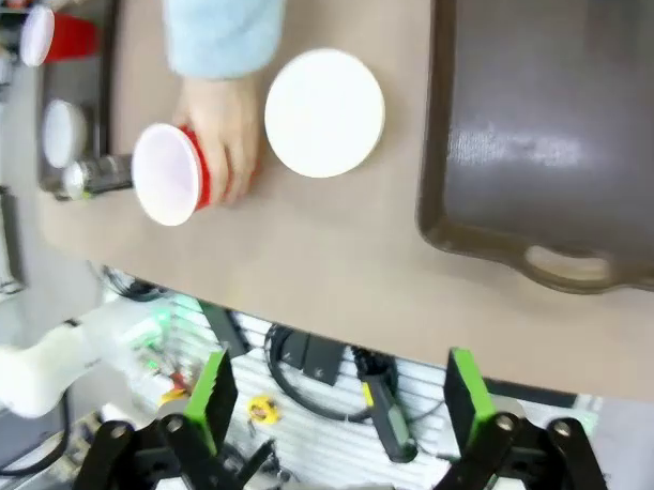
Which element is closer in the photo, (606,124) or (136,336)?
(606,124)

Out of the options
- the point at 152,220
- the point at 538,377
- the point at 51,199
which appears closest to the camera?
the point at 538,377

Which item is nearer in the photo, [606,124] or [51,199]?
[606,124]

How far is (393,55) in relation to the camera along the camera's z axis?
336mm

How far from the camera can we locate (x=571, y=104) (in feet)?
0.893

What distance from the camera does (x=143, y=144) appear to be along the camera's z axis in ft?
1.194

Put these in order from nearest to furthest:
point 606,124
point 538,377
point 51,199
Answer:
1. point 606,124
2. point 538,377
3. point 51,199

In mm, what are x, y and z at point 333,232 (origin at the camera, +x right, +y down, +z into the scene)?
(7, -13, 410)

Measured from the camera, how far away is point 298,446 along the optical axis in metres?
0.724

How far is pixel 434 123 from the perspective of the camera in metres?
0.318

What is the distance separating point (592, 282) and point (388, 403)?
1.215 feet

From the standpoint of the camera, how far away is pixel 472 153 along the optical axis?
1.063 feet

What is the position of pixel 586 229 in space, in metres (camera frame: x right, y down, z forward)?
(0.229, -0.015, 0.291)

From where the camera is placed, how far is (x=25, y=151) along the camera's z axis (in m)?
2.537

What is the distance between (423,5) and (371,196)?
0.196 metres

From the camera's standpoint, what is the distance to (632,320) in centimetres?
28.5

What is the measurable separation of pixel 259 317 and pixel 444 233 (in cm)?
26.2

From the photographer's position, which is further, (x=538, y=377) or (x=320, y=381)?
(x=320, y=381)

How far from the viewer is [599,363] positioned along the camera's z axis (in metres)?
0.308

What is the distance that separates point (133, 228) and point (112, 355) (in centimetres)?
34.7

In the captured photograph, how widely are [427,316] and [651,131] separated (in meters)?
0.285

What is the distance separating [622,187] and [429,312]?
225 mm

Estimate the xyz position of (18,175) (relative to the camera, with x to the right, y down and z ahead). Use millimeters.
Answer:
(-2800, -638, 2702)
